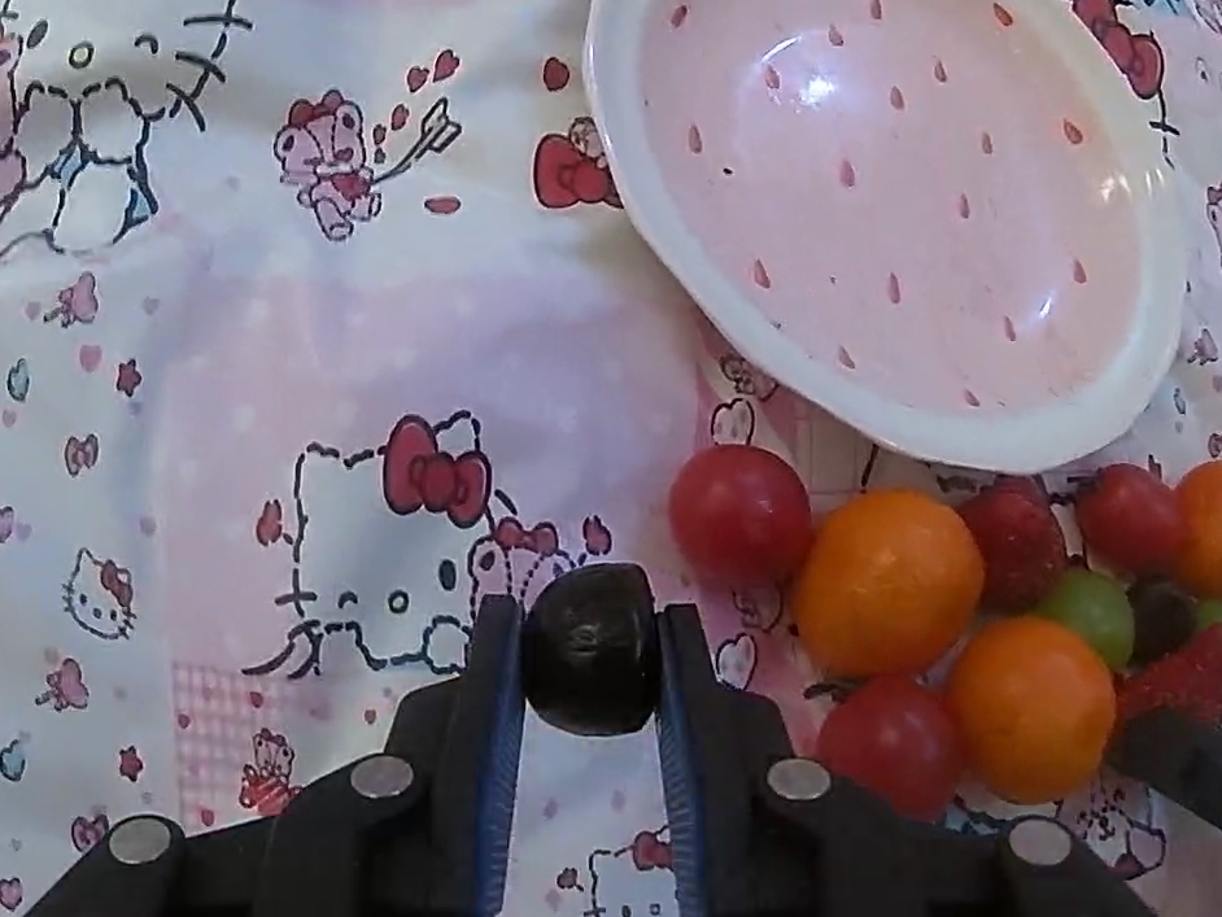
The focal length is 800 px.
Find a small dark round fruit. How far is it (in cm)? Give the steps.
Location: (592, 650)
Edges: (592, 566), (592, 737)
Size in pixels = 737 - 566 = 171 px
True size ≈ 2.5 cm
Distance = focal length · true size / size in pixels = 800 · 2.5 / 171 = 11.7 cm
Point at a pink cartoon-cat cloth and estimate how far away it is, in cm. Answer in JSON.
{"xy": [164, 319], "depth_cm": 15.3}
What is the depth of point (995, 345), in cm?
20.9
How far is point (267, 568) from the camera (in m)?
0.15
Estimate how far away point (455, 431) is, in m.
0.17
